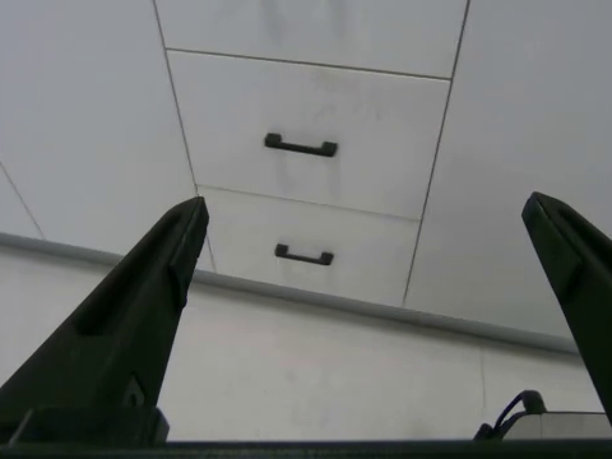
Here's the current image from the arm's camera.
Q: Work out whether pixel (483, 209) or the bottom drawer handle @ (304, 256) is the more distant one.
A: The bottom drawer handle @ (304, 256)
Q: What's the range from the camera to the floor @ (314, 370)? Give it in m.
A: About 0.786 m
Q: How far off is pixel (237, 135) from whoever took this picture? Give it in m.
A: About 0.626 m
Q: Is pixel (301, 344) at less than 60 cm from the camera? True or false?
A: False
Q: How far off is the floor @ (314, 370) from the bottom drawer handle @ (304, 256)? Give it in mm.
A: About 228 mm
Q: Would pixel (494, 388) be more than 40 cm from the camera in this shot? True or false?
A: True
